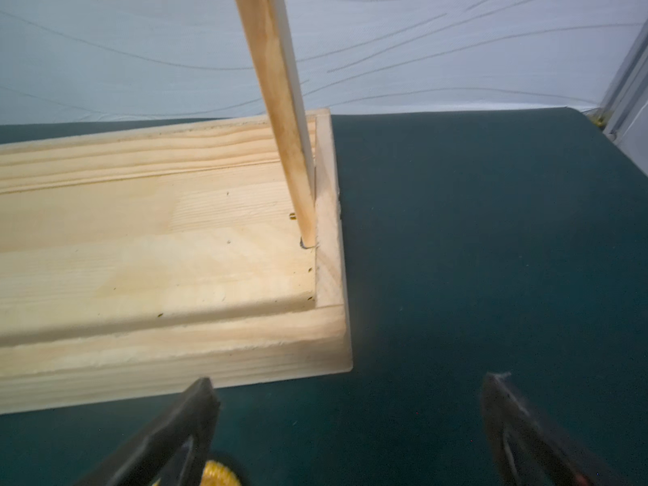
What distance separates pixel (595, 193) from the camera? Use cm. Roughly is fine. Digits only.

25

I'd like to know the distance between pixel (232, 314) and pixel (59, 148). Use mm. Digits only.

303

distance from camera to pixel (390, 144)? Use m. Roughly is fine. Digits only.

0.34

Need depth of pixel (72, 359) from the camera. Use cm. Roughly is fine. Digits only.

15

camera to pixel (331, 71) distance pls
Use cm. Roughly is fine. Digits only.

38

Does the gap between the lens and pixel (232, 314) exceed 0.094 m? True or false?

True.

